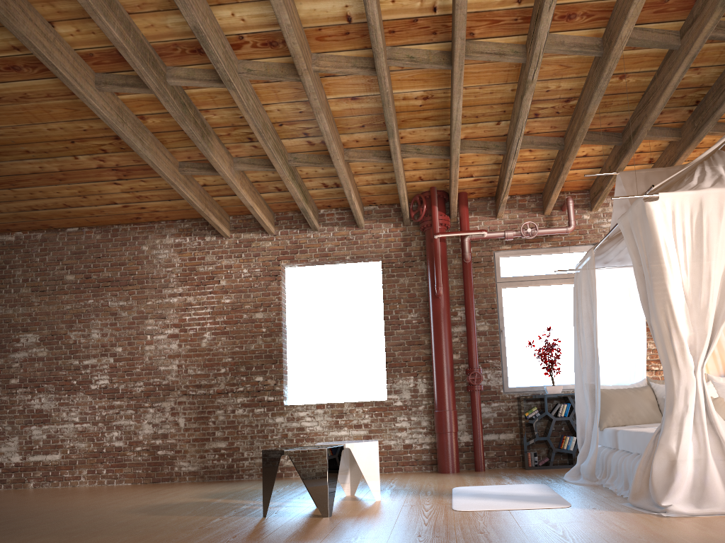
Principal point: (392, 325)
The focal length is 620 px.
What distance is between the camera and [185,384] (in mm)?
7905

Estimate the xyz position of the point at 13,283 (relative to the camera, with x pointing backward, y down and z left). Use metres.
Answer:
(-8.28, -0.56, 5.04)

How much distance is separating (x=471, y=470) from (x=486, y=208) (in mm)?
3258

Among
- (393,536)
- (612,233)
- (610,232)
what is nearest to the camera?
(393,536)

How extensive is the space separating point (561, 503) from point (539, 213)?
14.3 ft

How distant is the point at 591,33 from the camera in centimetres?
481

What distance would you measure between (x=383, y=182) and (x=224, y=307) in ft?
8.52

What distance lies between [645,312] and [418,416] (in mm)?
3681

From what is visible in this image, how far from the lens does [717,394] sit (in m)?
5.95

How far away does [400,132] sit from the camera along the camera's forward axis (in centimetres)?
619

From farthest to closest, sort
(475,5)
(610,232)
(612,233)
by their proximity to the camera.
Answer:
(612,233) → (610,232) → (475,5)

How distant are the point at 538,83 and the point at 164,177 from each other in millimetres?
3740

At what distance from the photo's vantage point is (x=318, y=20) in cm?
452

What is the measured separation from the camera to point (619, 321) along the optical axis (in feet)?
20.7

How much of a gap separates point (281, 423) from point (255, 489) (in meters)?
1.34

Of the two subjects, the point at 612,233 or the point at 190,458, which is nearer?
the point at 612,233

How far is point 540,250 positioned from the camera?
7.85m

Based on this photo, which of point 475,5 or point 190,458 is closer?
point 475,5

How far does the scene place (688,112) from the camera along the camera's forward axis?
606 centimetres

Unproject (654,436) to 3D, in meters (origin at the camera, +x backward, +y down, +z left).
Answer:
(-4.19, 0.75, -1.75)

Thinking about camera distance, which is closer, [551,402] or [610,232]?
[610,232]

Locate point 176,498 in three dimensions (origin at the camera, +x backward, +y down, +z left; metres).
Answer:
(-6.02, 1.67, 2.09)

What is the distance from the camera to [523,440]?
23.6ft
